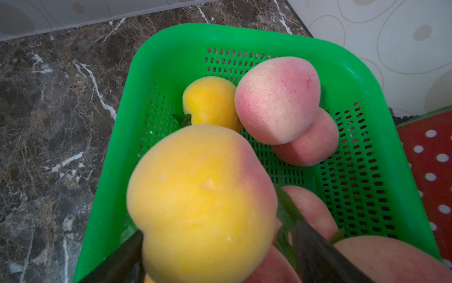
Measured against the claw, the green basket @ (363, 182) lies right.
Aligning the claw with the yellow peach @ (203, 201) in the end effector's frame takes 0.9 cm left and 3.8 cm up.
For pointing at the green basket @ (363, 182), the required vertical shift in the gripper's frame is down.
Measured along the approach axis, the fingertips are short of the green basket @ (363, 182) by 7.5 cm.
